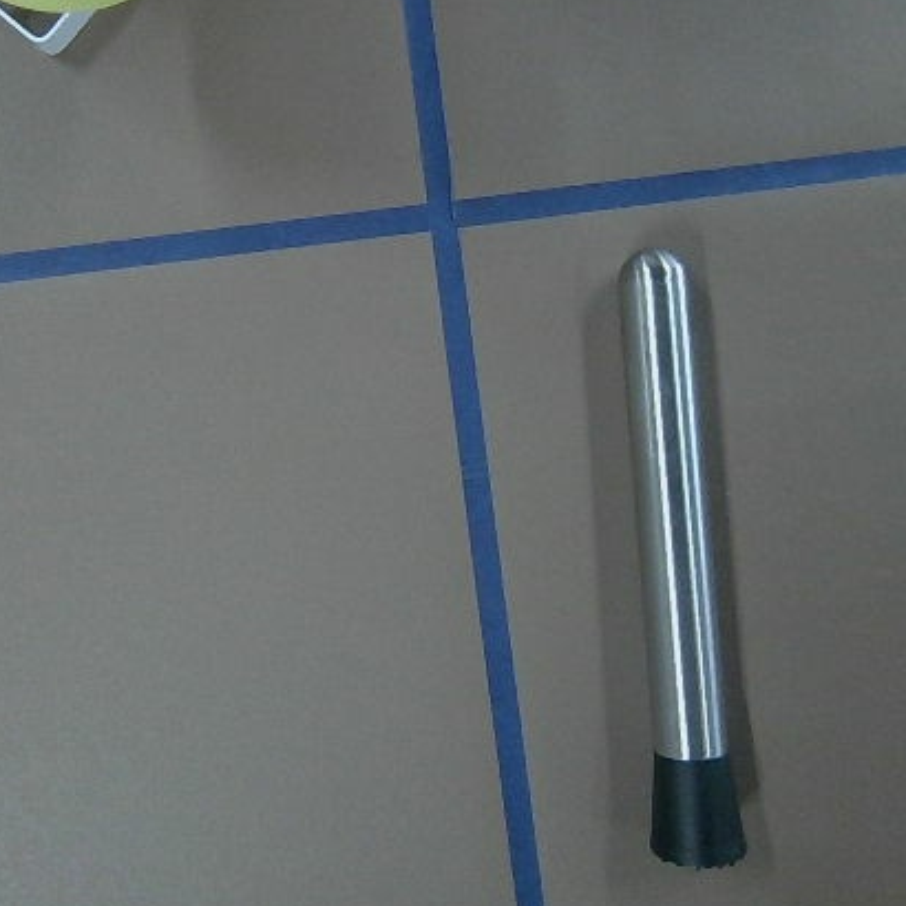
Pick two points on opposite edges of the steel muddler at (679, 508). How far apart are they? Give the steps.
Physical size ~ 21.4 cm
Edges: (665, 251), (699, 867)
Size in the image = sqrt((699 - 665)**2 + (867 - 251)**2) = 617 px
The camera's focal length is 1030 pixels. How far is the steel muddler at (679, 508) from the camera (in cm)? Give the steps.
Depth = focal length * physical size / size in the image = 1030 * 21.4 / 617 = 35.7 cm
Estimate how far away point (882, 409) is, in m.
0.370
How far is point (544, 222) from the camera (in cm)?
36.6
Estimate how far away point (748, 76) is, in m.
0.367
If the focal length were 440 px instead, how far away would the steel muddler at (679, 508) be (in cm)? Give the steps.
Depth = focal length * physical size / size in the image = 440 * 21.4 / 617 = 15.3 cm
